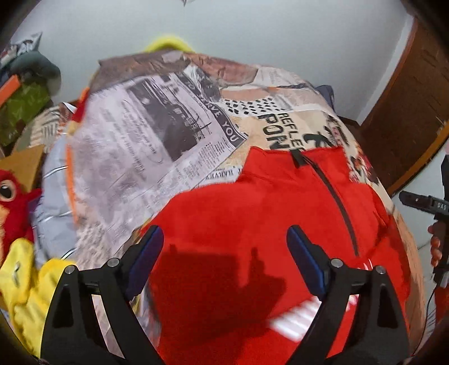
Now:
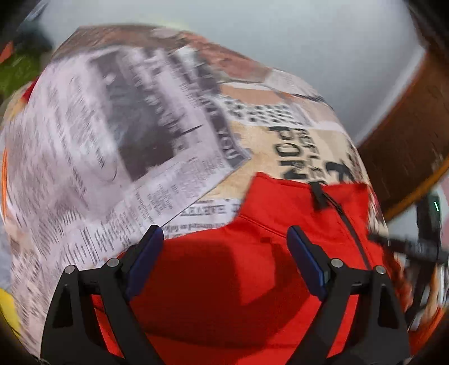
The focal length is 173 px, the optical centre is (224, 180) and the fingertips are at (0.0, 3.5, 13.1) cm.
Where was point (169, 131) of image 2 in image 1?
[192, 129]
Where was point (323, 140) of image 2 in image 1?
[301, 119]
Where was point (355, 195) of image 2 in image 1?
[330, 156]
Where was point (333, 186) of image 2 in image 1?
[310, 150]
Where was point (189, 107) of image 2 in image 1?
[202, 111]
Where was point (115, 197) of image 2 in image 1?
[163, 172]
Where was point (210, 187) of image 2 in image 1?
[221, 160]
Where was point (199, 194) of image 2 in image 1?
[215, 165]
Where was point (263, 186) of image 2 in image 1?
[256, 156]
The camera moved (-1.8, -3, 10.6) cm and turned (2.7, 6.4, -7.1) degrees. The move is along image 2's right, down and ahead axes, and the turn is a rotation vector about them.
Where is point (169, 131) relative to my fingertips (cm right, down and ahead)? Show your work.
In image 1: (192, 129)
Lens distortion: small
With the camera's turn undone = (192, 129) rotated by (-2.7, -6.4, 7.1) degrees = (178, 132)
Shift in x = 178 - 169 = 9 px, too small to triangulate
Depth: about 16.7 cm
Right of the camera: about -5.7 cm
Down from the camera: about -5.1 cm
From the fingertips = (right, down, depth) - fingertips = (-5.7, -5.1, 16.7) - (0.0, 3.5, 13.1) = (-5.7, -8.6, 3.6) cm
Between the fingers? no
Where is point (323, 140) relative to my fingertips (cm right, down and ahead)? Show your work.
In image 1: (301, 119)
Lens distortion: large, but it has little effect on this depth
With the camera's turn undone = (301, 119) rotated by (-2.7, -6.4, 7.1) degrees = (284, 139)
Shift in x = 284 - 323 = -39 px
Pixels from centre = 284 - 224 = 60 px
Depth = (focal length * move right - pixels from centre * move ahead) / shift = (173 * (-1.8) - 60 * 10.6) / (-39) = (-311.4 - 636) / (-39) = -947.4 / (-39) = 24.3 cm
Right of the camera: about 16.0 cm
Down from the camera: about -6.6 cm
From the fingertips = (right, down, depth) - fingertips = (16.0, -6.6, 24.3) - (0.0, 3.5, 13.1) = (16.0, -10.1, 11.2) cm
Between the fingers? no
